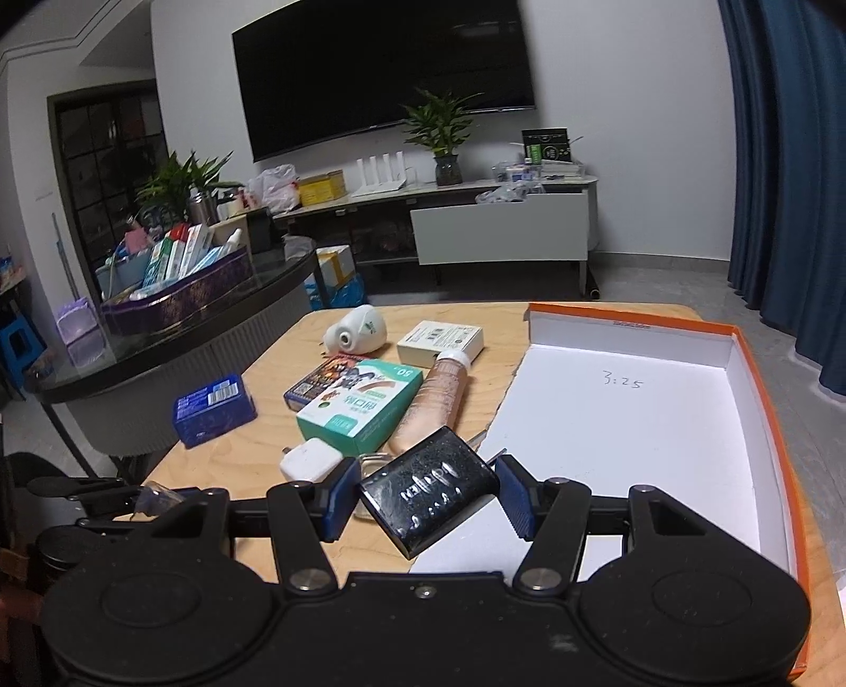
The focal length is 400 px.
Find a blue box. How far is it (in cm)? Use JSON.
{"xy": [214, 410], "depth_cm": 29.4}
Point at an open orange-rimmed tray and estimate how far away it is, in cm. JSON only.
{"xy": [751, 370], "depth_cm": 25.9}
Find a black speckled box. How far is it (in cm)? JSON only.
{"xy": [429, 489], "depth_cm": 11.8}
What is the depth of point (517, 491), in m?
0.11
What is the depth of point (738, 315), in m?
1.14
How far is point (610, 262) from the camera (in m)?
1.64
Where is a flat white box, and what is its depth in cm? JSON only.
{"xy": [442, 342], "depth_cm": 41.4}
